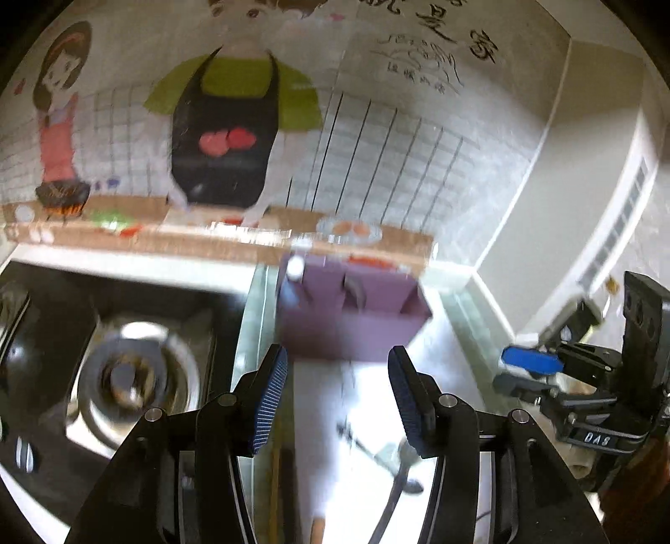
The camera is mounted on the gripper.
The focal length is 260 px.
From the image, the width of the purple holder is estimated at 126 mm.
